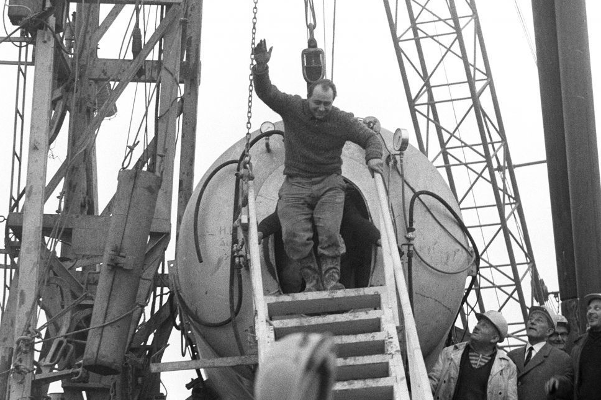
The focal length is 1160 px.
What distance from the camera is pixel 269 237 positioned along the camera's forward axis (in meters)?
9.75

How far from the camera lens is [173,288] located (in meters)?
10.8

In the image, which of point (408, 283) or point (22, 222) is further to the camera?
point (22, 222)

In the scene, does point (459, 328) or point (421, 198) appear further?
point (459, 328)

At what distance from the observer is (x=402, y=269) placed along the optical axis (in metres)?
8.53

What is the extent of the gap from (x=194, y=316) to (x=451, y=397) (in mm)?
2456

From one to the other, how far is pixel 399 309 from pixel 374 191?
4.60 ft

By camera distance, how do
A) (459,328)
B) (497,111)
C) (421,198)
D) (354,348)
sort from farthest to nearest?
1. (497,111)
2. (459,328)
3. (421,198)
4. (354,348)

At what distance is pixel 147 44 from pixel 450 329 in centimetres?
502

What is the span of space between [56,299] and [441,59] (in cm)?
1797

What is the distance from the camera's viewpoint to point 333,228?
9.09m

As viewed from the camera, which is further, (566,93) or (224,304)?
(566,93)

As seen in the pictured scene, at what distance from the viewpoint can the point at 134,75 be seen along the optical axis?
571 inches

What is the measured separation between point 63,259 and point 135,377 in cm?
297

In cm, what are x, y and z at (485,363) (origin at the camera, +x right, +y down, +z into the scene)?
(142, 126, 896)

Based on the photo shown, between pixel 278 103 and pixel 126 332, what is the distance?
3.41m

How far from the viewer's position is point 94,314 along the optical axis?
1157 cm

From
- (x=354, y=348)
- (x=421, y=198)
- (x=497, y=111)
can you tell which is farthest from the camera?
(x=497, y=111)

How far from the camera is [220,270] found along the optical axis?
9.87m

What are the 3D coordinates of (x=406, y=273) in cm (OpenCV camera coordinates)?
(91, 63, 995)

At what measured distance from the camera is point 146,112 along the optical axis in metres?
13.1

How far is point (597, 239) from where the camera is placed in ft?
40.0

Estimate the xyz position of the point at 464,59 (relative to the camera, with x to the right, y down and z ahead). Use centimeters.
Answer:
(414, -357, 2953)
